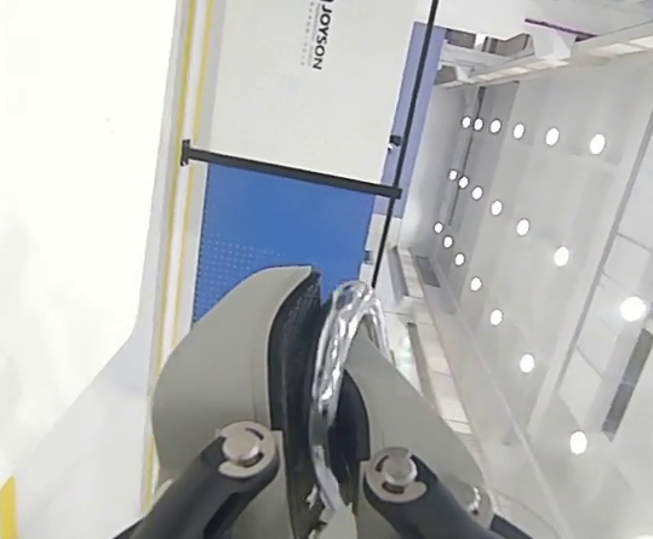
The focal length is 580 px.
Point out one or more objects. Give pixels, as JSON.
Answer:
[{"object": "shackle", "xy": [328, 395]}]

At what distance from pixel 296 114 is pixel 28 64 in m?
2.818

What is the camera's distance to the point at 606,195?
9954 millimetres

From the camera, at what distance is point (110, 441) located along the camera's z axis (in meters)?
2.888

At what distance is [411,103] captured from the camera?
9.947 feet

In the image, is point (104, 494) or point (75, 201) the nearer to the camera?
point (75, 201)

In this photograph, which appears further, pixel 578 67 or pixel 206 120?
pixel 578 67

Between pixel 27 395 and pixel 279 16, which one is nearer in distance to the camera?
pixel 27 395

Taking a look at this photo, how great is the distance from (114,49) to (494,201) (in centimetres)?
1269.2

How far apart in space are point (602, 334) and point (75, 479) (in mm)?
8991

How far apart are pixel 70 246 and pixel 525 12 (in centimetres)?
1193.1

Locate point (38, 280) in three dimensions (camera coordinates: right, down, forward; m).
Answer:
(-0.222, 0.008, 0.447)

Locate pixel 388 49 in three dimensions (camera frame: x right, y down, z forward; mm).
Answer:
(306, -1082, 2964)

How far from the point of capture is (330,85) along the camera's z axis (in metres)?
3.044

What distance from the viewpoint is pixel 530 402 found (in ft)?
34.988

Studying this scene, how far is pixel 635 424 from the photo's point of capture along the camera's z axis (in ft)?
27.696

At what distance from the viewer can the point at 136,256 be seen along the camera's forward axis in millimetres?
692

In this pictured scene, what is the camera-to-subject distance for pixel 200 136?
320.7cm
